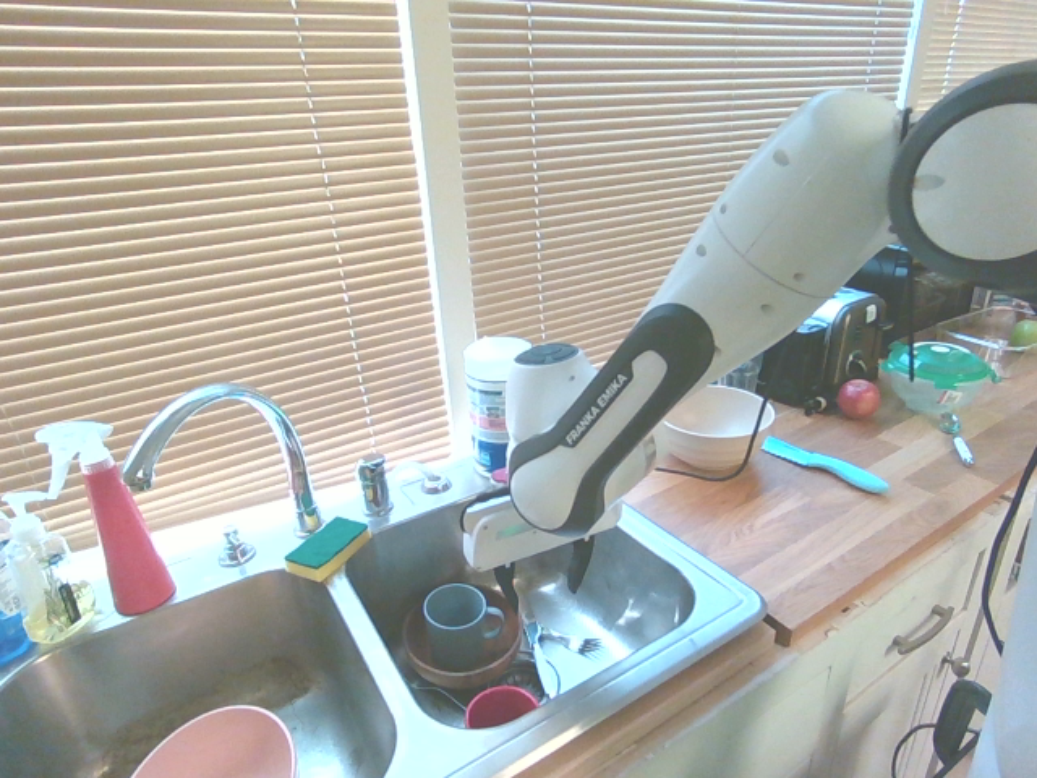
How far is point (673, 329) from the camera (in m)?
0.479
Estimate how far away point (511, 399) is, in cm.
68.4
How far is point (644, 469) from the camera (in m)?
0.630
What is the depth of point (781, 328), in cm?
48.7
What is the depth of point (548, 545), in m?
0.779
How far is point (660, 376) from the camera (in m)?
0.491
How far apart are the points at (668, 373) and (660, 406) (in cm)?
2.8
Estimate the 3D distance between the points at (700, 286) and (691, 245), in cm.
3.8
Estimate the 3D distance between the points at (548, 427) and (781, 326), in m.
0.266
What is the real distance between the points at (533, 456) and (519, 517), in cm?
18.3
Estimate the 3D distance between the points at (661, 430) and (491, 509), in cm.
21.8
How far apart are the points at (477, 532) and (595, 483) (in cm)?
22.7
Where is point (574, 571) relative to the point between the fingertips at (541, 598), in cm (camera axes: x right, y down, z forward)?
4.1, -4.1, -1.6
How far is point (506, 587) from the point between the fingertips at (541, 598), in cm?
7.5
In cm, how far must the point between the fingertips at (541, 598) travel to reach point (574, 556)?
7.9
